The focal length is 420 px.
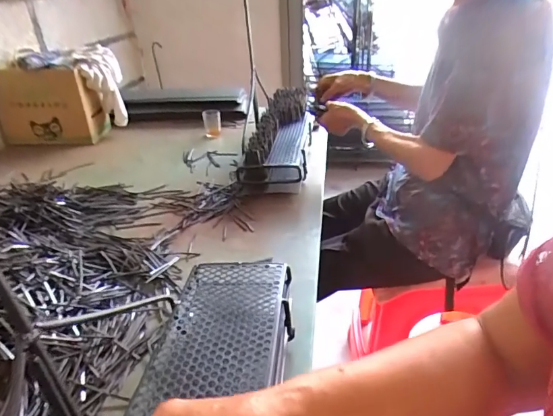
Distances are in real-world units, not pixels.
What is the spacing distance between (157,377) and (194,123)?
975 mm

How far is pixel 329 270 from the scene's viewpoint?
93.6 centimetres

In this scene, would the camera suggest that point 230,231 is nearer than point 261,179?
Yes

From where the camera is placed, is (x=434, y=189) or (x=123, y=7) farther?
(x=123, y=7)

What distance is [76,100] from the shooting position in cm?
136.4

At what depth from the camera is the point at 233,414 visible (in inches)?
10.80

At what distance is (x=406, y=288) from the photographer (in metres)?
0.938

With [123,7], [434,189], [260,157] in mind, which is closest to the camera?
[434,189]

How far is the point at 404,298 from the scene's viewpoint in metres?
0.980

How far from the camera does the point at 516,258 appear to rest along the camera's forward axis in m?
0.936

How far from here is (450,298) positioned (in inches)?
37.90

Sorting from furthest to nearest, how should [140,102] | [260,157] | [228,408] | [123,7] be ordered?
[123,7] > [140,102] > [260,157] > [228,408]

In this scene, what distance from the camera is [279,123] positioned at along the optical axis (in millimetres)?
1165

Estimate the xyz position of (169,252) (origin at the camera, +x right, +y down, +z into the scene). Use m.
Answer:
(-0.206, 0.085, 0.811)

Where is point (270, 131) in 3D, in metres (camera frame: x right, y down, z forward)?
(-0.017, -0.200, 1.097)

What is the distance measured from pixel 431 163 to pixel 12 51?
4.938ft

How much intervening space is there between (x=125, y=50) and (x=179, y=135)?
154.9cm

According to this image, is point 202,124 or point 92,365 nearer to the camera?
point 92,365

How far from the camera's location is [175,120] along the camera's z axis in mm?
1458

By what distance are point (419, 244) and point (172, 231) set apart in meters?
0.520

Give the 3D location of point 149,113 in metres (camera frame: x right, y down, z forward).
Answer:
(-0.457, -0.338, 1.509)

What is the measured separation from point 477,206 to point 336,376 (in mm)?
626

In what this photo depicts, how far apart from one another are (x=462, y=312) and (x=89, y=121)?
125.7cm
